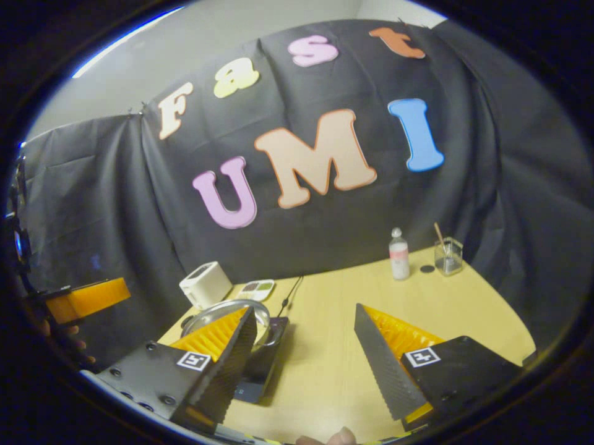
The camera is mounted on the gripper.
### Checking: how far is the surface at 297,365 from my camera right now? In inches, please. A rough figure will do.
About 14 in.

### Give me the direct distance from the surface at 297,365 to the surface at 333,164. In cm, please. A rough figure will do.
approx 73 cm

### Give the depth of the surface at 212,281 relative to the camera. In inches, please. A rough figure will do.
Maybe 29 in.

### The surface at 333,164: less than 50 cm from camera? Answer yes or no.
no

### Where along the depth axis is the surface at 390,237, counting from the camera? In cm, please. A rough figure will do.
I'd estimate 74 cm.

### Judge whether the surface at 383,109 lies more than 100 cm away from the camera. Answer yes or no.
no

